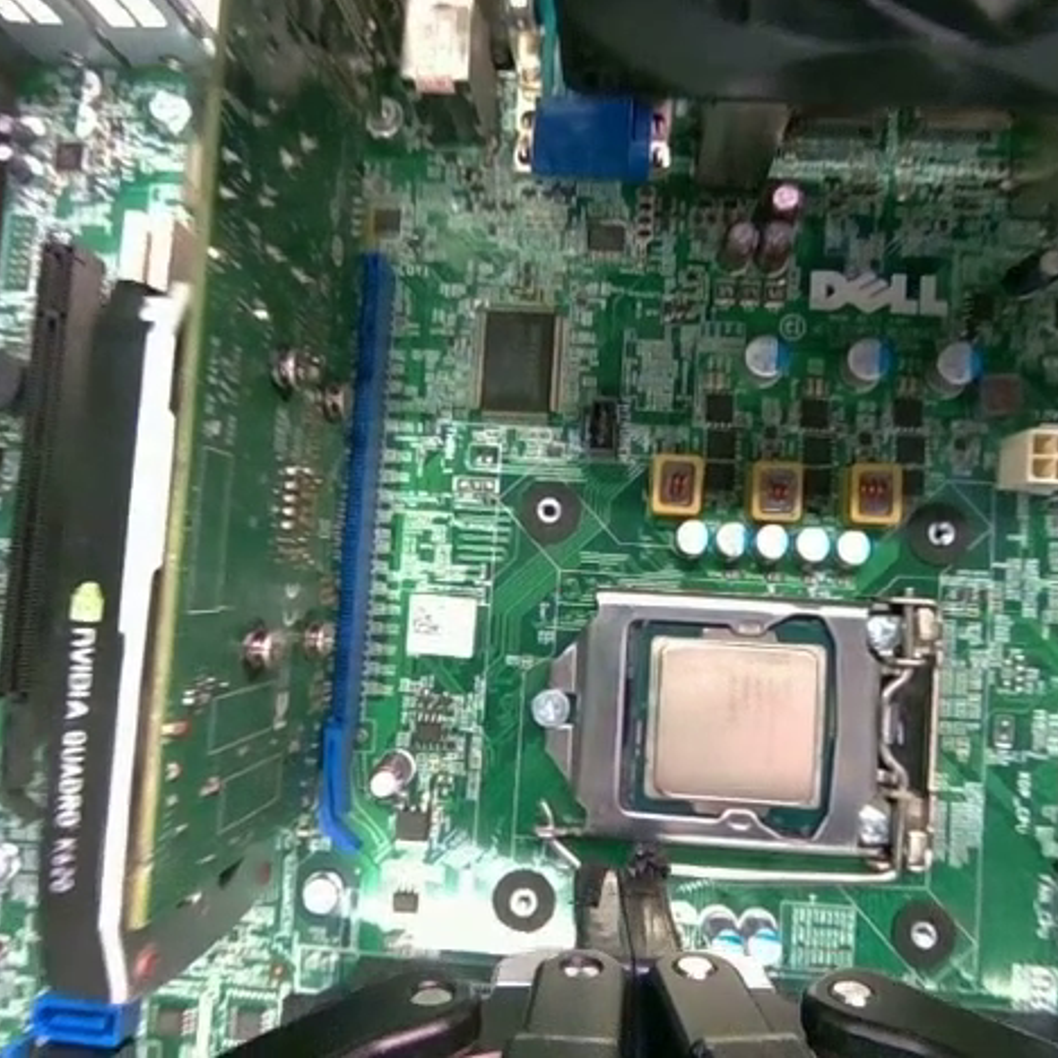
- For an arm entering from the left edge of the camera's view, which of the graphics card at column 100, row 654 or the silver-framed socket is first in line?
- the graphics card
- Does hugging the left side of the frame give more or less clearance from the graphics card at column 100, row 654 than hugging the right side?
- less
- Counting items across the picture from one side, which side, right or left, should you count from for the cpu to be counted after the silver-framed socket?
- right
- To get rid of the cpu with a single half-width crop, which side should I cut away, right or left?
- right
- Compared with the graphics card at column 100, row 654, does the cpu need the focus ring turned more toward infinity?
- yes
